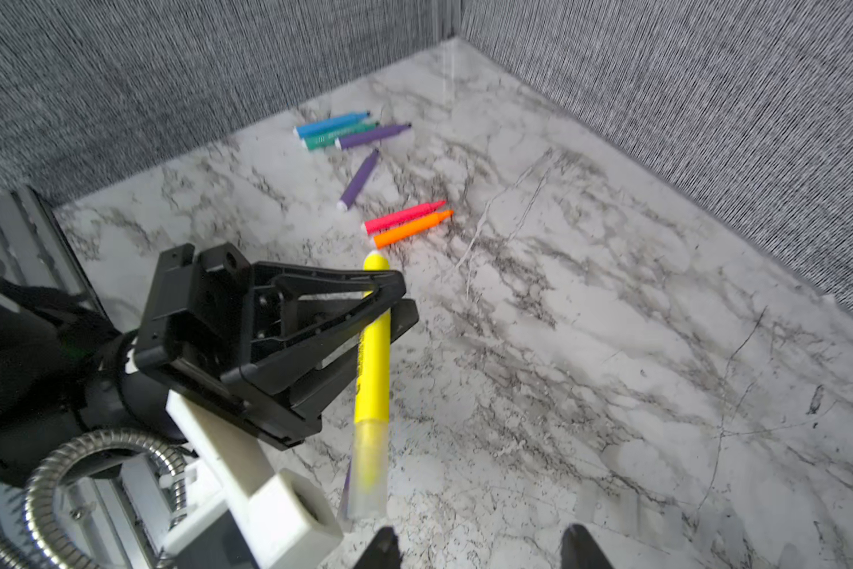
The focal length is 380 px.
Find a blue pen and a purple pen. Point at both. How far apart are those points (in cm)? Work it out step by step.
Blue pen: pixel (335, 122), depth ≈ 60.0 cm
Purple pen: pixel (362, 175), depth ≈ 55.6 cm
Offset in the image plane ≈ 10.9 cm
Depth offset = 60.0 - 55.6 = 4.4 cm
Distance = √(offset in the image plane² + depth offset²) = √(10.9² + 4.4²) = 11.8 cm
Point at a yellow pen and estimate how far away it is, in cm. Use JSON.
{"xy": [373, 361], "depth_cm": 18.7}
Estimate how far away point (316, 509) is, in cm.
15.5
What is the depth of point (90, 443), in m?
0.170
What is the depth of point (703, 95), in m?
0.545
